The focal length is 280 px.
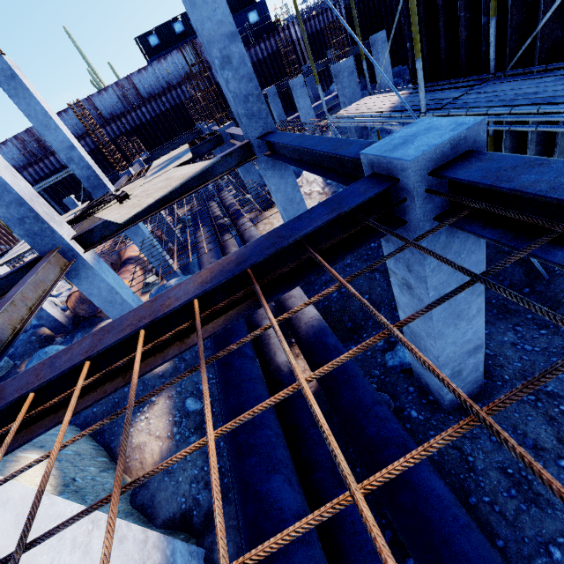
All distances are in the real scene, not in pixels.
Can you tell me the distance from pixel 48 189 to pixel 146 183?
2536 centimetres

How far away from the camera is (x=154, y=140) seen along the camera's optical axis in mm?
26094

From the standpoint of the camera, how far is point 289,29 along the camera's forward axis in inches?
997

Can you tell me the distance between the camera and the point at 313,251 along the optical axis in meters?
1.97

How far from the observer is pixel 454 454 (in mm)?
3420

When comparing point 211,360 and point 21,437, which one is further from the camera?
point 21,437

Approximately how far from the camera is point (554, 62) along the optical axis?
14.8 ft

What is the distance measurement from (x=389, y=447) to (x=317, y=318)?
8.00 feet

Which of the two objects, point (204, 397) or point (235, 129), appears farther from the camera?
point (235, 129)

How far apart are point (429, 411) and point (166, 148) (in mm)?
20568

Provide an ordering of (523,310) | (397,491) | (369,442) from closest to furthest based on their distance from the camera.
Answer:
(397,491) < (369,442) < (523,310)

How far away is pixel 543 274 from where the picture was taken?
4.61 m

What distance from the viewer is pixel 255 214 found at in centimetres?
1245

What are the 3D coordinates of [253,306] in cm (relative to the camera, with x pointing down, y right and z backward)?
(19, -22, -221)

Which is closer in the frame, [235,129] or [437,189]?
[437,189]

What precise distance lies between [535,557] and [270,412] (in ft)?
9.28

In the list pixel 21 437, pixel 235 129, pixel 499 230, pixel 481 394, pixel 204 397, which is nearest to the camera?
pixel 204 397

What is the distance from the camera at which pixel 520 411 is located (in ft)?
11.5

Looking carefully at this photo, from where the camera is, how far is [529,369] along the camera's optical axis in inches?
151

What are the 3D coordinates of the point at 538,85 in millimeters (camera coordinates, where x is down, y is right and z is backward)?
(-2903, 3791, -4176)

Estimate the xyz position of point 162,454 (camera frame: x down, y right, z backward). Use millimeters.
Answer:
(3840, -2661, -6285)

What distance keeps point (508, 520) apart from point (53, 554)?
4602 millimetres

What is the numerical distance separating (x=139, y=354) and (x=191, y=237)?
13997 millimetres
